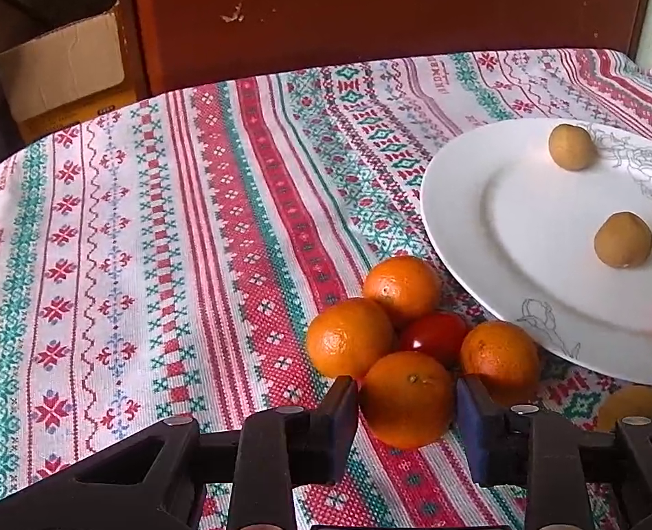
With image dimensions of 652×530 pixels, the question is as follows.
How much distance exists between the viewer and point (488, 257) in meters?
0.213

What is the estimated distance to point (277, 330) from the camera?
0.205 m

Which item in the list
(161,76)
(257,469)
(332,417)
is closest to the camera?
(257,469)

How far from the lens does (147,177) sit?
29.2 centimetres

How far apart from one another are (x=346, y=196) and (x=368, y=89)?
118mm

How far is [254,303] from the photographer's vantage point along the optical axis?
211mm

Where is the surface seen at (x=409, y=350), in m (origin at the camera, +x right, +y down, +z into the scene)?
(0.029, 0.030, 0.177)

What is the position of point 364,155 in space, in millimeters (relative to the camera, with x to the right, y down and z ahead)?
(21, -62, 288)

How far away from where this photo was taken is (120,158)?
11.68 inches

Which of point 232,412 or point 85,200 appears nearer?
point 232,412

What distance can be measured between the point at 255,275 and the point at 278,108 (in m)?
0.149

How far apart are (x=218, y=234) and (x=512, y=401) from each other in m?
0.161

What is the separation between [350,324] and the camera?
172mm

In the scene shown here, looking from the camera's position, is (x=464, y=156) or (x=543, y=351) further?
(x=464, y=156)

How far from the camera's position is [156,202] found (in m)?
0.272

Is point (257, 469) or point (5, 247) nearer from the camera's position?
point (257, 469)

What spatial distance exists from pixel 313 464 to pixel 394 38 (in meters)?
0.322

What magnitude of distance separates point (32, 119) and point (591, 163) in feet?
1.563

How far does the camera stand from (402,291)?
7.37 inches

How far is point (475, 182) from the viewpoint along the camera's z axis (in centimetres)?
25.5

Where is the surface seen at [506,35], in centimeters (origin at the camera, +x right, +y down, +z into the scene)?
(14.0, -18.7, 36.7)

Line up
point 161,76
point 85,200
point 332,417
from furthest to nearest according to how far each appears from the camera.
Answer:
point 161,76 → point 85,200 → point 332,417

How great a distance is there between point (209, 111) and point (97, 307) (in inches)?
6.09
